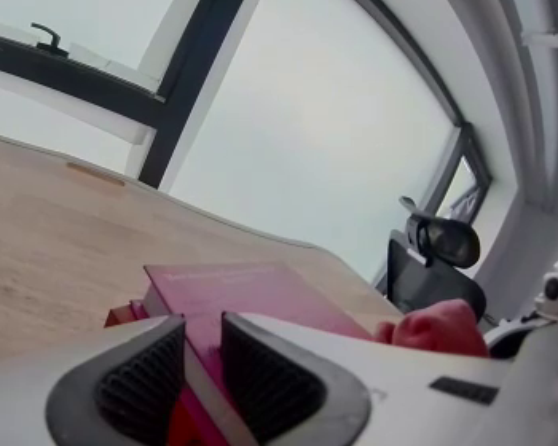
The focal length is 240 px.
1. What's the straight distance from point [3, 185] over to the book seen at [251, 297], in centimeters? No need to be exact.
approx. 31 cm
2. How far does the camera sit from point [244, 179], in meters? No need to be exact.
approx. 0.94 m
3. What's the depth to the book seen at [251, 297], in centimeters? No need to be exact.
approx. 16 cm
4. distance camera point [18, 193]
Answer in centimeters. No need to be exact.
approx. 17 cm
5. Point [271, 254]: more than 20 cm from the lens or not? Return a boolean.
true
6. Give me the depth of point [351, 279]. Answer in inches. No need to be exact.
approx. 25 in
